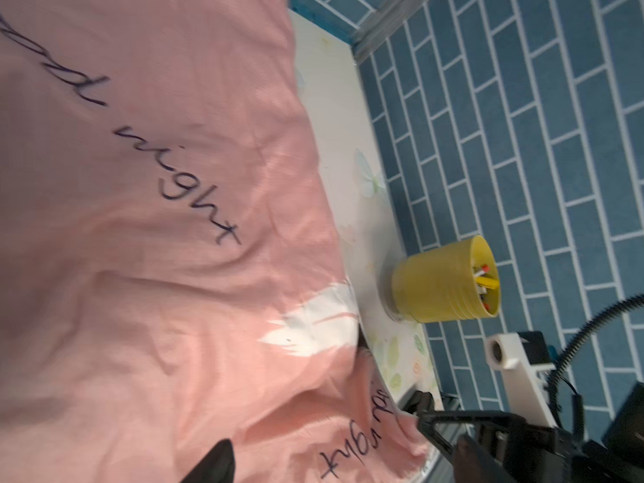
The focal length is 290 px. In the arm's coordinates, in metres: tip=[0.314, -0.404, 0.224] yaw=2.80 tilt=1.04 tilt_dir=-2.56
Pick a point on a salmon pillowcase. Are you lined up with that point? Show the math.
Salmon pillowcase: pixel (119, 291)
Where the gripper would land if lowered straight down: (212, 399)
Gap right in the image ≈ -0.054 m
Gap up in the image ≈ 0.052 m
Image right, in the arm's axes = (cos(yaw), sin(yaw)) = (cos(2.80), sin(2.80)) = (-0.942, 0.335)
Image up, in the arm's axes = (-sin(yaw), cos(yaw)) = (-0.335, -0.942)
Move = gap right · image right + gap up · image up = -0.054 · (-0.942, 0.335) + 0.052 · (-0.335, -0.942) = (0.033, -0.067) m
New position = tip + move = (0.314, -0.404) + (0.033, -0.067) = (0.347, -0.471) m
Length of the move = √(0.033² + (-0.067)²) = 0.075 m
Lined up (within 0.02 m)? 0.075 ≥ 0.02, so no
